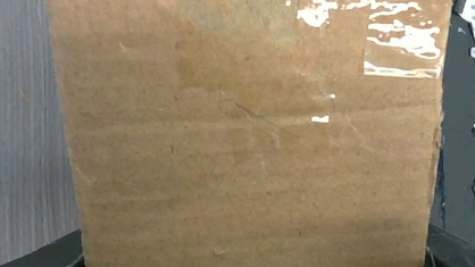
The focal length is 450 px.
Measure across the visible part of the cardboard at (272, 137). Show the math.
Actual size: about 6.1 cm
Edge pixels: (68, 137), (439, 137)
Apparent size = 439 - 68 = 371 px
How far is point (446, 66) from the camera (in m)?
0.427
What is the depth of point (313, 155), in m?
0.073
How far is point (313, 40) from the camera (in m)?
0.069
